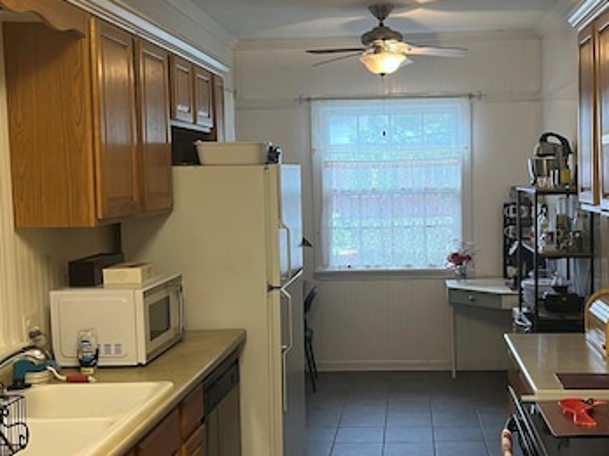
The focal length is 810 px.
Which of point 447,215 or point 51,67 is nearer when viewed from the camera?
point 51,67

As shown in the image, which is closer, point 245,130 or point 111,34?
point 111,34

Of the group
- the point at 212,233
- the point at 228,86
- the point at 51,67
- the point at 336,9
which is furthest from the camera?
the point at 228,86

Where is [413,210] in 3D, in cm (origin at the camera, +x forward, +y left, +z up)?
(623, -86, 14)

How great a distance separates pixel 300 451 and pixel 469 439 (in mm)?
1119

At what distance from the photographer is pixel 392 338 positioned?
633 centimetres

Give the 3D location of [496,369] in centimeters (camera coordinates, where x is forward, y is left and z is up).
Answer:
(624, -150, -111)

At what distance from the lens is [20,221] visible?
9.95ft

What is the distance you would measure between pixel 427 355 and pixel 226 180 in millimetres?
3130

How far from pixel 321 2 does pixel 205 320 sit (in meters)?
2.08

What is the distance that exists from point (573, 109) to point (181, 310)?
9.35 ft

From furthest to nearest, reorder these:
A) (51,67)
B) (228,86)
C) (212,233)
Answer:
(228,86)
(212,233)
(51,67)

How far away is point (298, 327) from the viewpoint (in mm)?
4609

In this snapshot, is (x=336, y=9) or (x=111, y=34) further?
(x=336, y=9)

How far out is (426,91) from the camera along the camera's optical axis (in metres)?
6.12

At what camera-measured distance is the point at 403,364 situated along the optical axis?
6343 millimetres

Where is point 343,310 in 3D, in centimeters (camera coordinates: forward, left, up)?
(636, -31, -65)

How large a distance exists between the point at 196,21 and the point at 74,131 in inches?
92.0

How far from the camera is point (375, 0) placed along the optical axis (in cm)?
471

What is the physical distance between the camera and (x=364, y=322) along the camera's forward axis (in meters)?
6.34

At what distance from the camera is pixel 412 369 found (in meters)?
6.32

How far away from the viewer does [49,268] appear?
11.0ft

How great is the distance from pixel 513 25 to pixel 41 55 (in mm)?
3803
